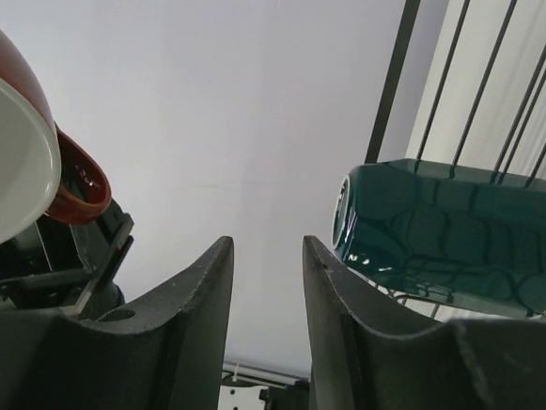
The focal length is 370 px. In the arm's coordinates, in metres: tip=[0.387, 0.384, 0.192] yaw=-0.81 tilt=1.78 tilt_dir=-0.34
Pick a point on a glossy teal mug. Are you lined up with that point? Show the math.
Glossy teal mug: pixel (472, 239)
Going straight down, the gripper lands at: (267, 241)
Offset right in the picture ~ 0.030 m
Offset up in the picture ~ 0.037 m
Picture right, in the arm's axes = (cos(yaw), sin(yaw)) = (cos(-0.81), sin(-0.81)) = (0.689, -0.724)
Picture up, in the arm's axes = (-sin(yaw), cos(yaw)) = (0.724, 0.689)
Move = offset right * picture right + offset up * picture up = 0.030 * (0.689, -0.724) + 0.037 * (0.724, 0.689) = (0.047, 0.004) m
Target = tip + move = (0.387, 0.384) + (0.047, 0.004) = (0.434, 0.388) m
Distance to move = sqrt(0.047**2 + 0.004**2) = 0.047 m
Lined up (within 0.02 m)? 0.047 >= 0.02, so no
